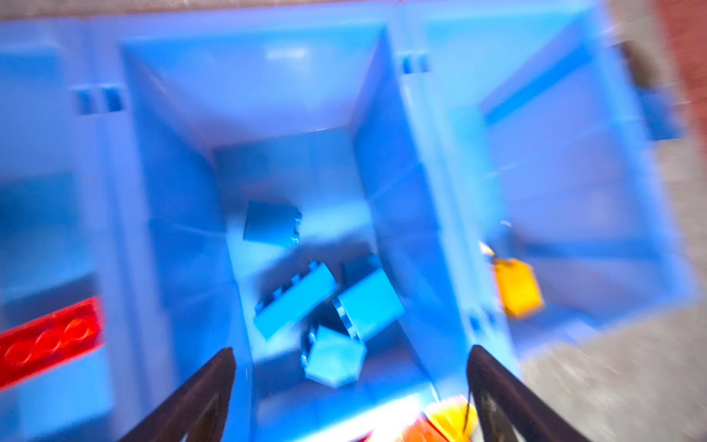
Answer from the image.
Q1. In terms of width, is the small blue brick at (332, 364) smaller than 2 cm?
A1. nope

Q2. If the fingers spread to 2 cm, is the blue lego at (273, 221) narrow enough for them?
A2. nope

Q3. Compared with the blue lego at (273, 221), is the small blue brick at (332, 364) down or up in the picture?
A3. down

